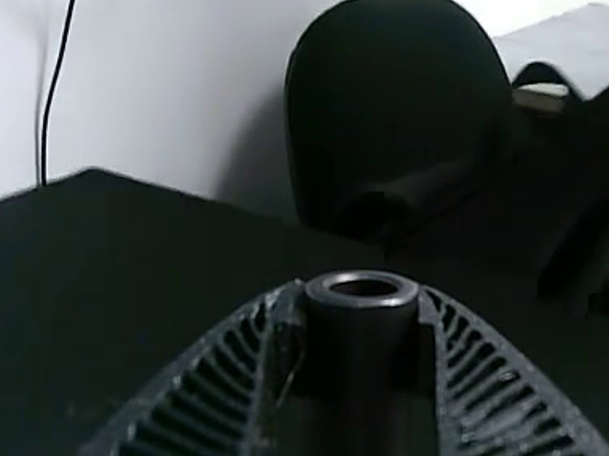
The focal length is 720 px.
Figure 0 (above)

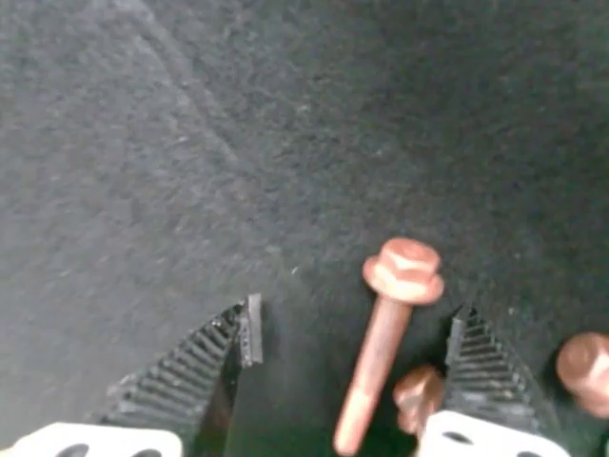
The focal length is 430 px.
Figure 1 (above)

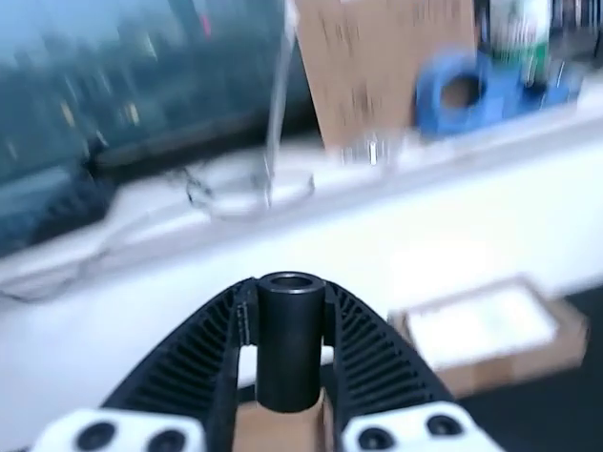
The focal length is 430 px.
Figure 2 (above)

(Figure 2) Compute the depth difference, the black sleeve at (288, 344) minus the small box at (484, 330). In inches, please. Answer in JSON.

{"answer_in": -16.2}

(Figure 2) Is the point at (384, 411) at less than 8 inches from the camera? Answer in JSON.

{"answer": true}

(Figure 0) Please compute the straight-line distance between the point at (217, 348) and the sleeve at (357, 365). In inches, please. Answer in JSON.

{"answer_in": 1.0}

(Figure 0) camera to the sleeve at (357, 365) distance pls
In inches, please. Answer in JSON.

{"answer_in": 4.8}

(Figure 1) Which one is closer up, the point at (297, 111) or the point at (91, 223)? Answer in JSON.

{"answer": "point at (297, 111)"}

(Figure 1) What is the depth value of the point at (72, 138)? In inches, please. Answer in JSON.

{"answer_in": 4.7}

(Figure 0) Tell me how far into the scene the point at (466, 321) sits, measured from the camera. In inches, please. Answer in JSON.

{"answer_in": 4.6}

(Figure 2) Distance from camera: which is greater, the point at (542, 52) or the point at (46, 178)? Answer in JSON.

{"answer": "point at (46, 178)"}

